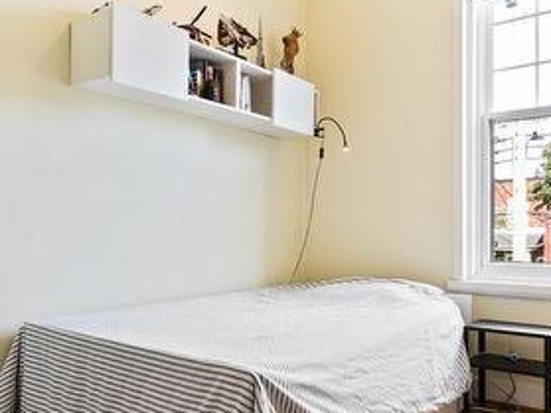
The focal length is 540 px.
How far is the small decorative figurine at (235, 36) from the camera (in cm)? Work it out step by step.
Edge pixels: (217, 24), (257, 47)
True size: about 25.4 cm
Size in pixels = sqrt((257 - 217)^2 + (47 - 24)^2) = 46 px
Depth = focal length * true size / size in pixels = 540 * 25.4 / 46 = 298.2 cm
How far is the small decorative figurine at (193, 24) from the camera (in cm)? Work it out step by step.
Edge pixels: (177, 27), (207, 5)
True size: about 18.8 cm
Size in pixels = sqrt((207 - 177)^2 + (27 - 5)^2) = 37 px
Depth = focal length * true size / size in pixels = 540 * 18.8 / 37 = 274.4 cm
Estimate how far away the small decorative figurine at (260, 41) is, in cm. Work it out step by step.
Edge pixels: (259, 16), (261, 67)
True size: about 31.7 cm
Size in pixels = sqrt((261 - 259)^2 + (67 - 16)^2) = 51 px
Depth = focal length * true size / size in pixels = 540 * 31.7 / 51 = 335.6 cm
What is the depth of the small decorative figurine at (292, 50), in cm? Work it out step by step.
Edge pixels: (296, 27), (288, 73)
True size: about 29.7 cm
Size in pixels = sqrt((296 - 288)^2 + (73 - 27)^2) = 47 px
Depth = focal length * true size / size in pixels = 540 * 29.7 / 47 = 341.2 cm
